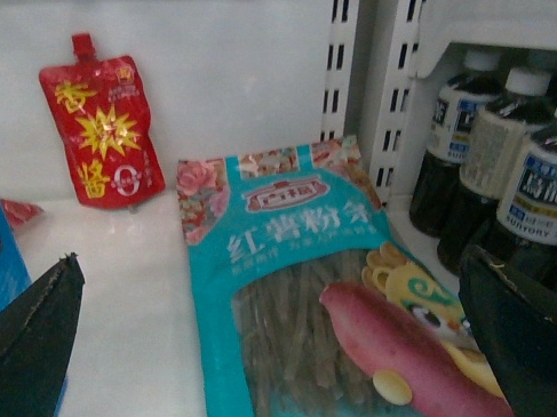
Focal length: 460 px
If the picture stays fixed, which way must the frame move to put the red pouch in the centre, left or right? Answer: left
A point one quarter of the way from the teal noodle packet at pixel [308, 287] toward the red pouch lies on which side of the teal noodle packet at pixel [308, 287], left or right? Answer: left
If someone viewed this photo upside down, would the red pouch look lower than the teal noodle packet at pixel [308, 287] to them? Answer: yes
